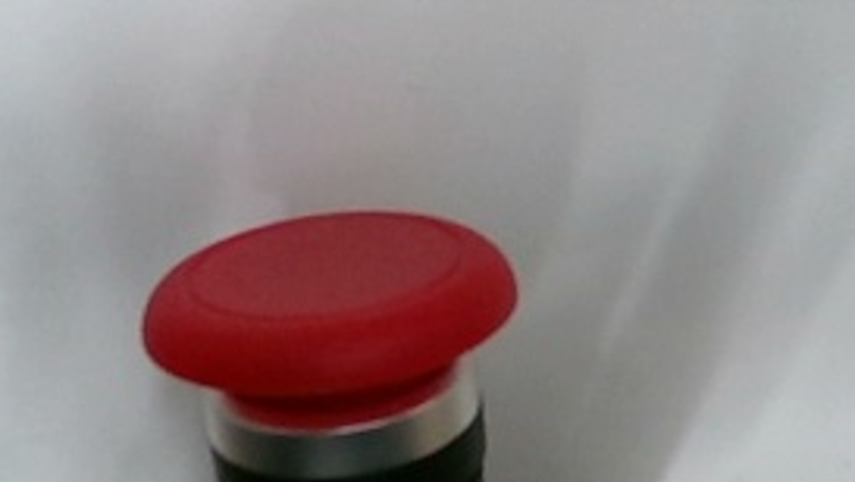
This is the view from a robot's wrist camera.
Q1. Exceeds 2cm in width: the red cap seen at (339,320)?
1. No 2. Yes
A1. 2. Yes

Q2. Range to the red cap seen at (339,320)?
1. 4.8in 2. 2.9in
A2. 1. 4.8in

